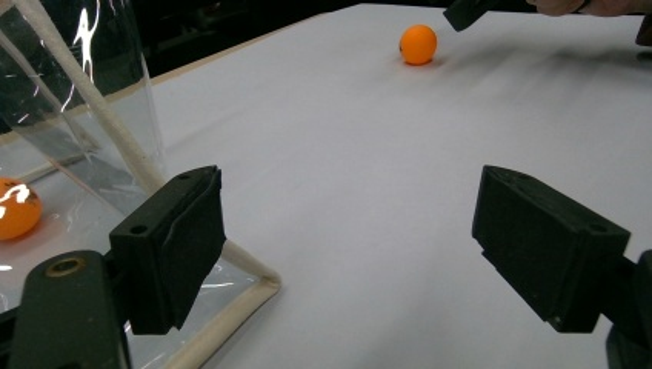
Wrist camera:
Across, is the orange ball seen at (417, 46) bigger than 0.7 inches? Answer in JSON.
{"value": true}
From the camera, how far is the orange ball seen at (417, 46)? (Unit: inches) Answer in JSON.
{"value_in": 14}
